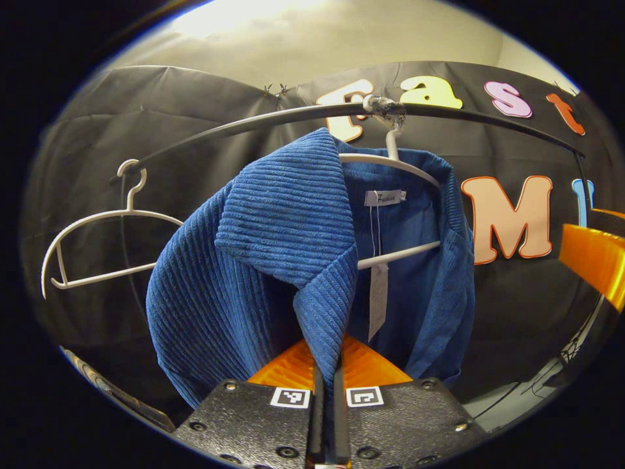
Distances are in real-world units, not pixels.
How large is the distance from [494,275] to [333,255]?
2.107 feet

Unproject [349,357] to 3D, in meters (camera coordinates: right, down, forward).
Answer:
(0.019, 0.077, 0.095)

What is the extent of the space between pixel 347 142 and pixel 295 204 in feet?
2.355

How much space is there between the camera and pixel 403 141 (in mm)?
573

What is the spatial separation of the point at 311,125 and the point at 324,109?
0.749 metres

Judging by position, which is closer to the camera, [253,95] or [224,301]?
[224,301]

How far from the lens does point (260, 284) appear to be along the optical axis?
0.091 metres

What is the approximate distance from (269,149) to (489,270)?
999 mm

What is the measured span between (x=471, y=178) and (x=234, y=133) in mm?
578

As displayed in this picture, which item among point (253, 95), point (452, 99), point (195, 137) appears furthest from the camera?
point (253, 95)

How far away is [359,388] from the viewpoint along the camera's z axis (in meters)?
0.060

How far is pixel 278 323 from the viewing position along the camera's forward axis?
0.325ft

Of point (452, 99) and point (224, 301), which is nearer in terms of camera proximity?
point (224, 301)

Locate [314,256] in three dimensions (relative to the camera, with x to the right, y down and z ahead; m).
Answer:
(0.001, 0.011, 0.088)

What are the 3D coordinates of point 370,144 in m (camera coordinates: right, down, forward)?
(0.195, -0.352, 0.638)

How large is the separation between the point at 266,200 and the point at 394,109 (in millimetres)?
168

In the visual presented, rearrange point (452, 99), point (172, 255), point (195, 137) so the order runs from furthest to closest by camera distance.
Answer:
1. point (452, 99)
2. point (195, 137)
3. point (172, 255)

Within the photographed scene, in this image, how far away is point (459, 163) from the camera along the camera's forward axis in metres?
0.467

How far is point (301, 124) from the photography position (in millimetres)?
832

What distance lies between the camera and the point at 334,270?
8.7 centimetres

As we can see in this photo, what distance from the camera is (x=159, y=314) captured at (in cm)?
8.3

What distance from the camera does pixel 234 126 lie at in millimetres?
179
